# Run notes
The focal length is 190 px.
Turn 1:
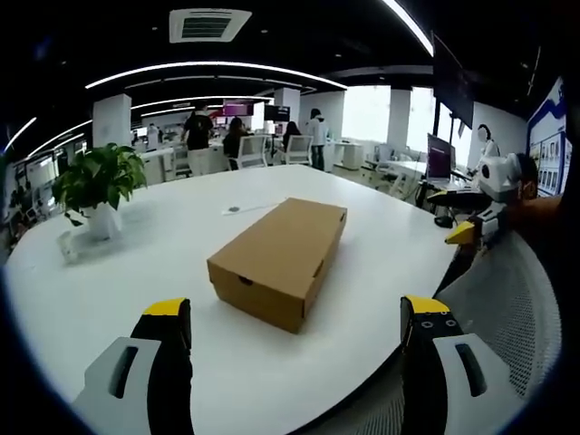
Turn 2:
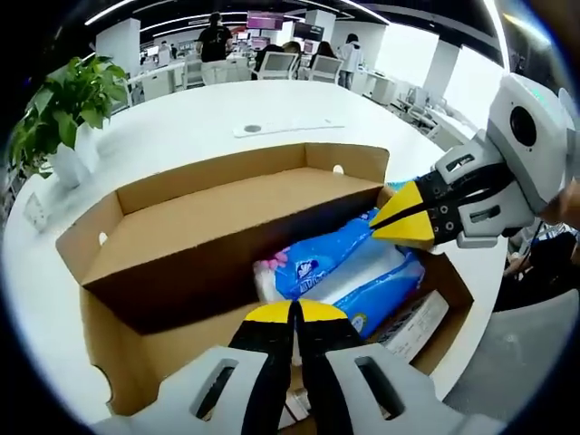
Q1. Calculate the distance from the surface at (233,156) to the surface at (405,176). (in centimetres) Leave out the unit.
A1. 34.7

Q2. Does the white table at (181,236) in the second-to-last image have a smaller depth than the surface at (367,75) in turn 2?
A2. yes

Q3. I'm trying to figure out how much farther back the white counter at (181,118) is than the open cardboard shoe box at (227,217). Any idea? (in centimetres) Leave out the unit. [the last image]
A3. 27.7

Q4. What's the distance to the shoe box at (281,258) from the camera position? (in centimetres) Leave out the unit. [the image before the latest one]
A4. 27.1

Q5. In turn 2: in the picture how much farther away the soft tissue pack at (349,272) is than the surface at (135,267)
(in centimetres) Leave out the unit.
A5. 4.8

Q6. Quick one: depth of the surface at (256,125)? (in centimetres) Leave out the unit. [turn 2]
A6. 40.8

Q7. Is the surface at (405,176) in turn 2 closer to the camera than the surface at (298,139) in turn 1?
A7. yes

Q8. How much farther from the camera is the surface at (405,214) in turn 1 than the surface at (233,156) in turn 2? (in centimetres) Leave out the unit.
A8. 42.9

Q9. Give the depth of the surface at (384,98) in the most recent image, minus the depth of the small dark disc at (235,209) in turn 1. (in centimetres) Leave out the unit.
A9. 303.5

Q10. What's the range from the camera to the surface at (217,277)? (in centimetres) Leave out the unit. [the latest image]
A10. 13.9

